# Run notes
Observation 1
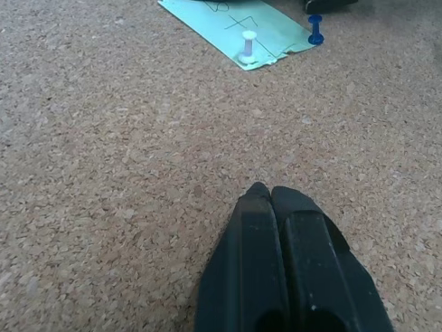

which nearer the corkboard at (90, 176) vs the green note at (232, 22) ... corkboard
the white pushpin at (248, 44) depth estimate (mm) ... 152
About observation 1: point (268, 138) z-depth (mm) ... 127
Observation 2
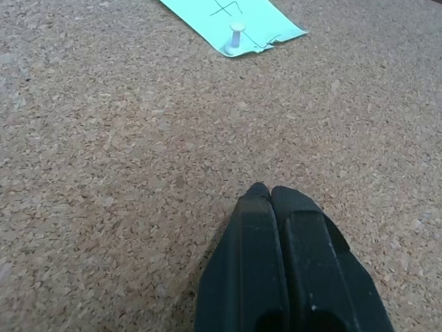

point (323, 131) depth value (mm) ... 133
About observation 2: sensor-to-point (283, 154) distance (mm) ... 122
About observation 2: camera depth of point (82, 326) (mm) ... 81
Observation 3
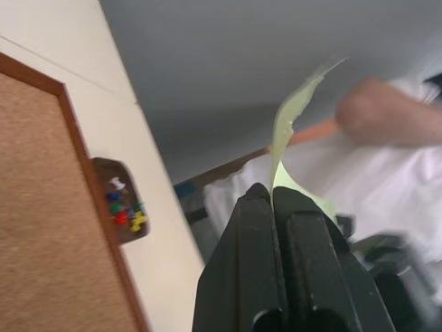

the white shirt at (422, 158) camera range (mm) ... 674
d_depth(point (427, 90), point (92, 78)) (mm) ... 313
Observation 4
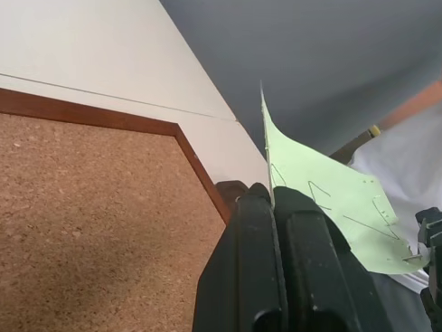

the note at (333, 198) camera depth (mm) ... 140
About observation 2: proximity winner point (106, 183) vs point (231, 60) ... point (106, 183)
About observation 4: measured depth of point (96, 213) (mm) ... 213
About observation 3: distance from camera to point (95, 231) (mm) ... 296
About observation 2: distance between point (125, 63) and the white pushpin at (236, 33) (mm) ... 47
